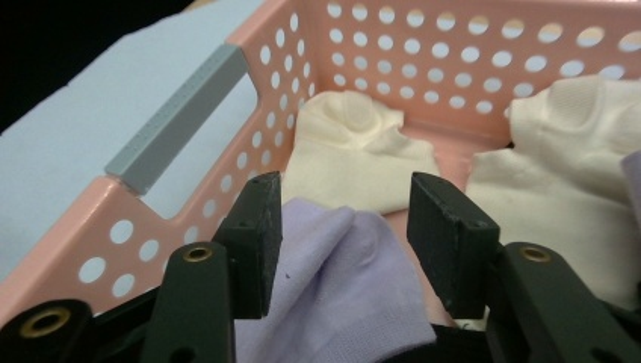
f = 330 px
How far is the lilac sock @ (333, 301) away from the spot at pixel (590, 34)? A rough figure will do. 15 cm
Camera distance of the spot at pixel (378, 74)? A rough figure will do. 20 cm
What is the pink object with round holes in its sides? It is a plastic basket.
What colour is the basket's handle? Grey
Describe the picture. A black two-fingered gripper is over a lilac cloth item in a pink plastic basket with holes in its sides, with cream-coloured cloth items also inside.
please estimate depth for the lilac sock @ (333, 301)
A rough figure will do. 13 cm
Would the spot at pixel (594, 68) be more than 26 cm from the camera in this shot? no
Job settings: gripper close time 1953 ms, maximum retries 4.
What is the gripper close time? The gripper close time is 1953 ms.
